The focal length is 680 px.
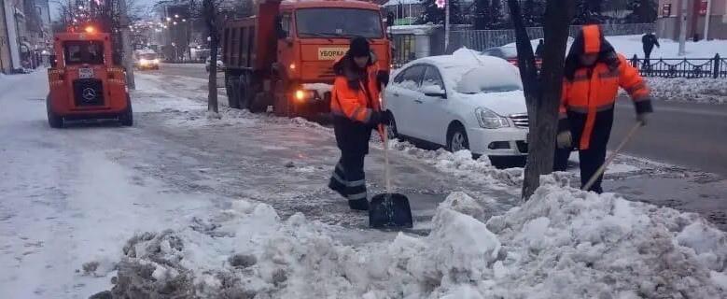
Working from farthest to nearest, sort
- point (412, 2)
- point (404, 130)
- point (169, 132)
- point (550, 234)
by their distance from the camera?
point (412, 2)
point (169, 132)
point (404, 130)
point (550, 234)

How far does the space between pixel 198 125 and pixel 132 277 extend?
33.6 ft

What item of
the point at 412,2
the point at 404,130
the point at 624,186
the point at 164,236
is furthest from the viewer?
the point at 412,2

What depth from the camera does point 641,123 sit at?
5.81 m

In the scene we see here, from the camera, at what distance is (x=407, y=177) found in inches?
338

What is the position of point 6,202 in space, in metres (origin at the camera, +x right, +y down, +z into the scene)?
(-3.84, 0.57, 7.35)

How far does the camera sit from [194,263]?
15.2 ft

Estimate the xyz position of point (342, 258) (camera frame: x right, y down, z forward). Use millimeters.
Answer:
(-137, 728, 4586)

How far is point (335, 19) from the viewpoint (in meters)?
14.8

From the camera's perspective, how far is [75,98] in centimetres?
1398

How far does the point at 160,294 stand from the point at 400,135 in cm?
747

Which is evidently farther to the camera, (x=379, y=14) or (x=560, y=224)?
(x=379, y=14)

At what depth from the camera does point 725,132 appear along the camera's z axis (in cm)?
1227

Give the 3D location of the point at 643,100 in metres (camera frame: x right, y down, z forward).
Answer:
(2.37, -0.41, 5.80)

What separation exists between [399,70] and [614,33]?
37.8 meters

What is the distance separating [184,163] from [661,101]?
14734 millimetres

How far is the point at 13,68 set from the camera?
55.2m

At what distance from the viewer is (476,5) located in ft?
162

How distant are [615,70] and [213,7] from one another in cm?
1246

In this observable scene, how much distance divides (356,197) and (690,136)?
25.2ft

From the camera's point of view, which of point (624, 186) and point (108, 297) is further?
point (624, 186)

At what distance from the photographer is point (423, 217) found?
21.9 ft

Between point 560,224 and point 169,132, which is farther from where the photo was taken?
point 169,132
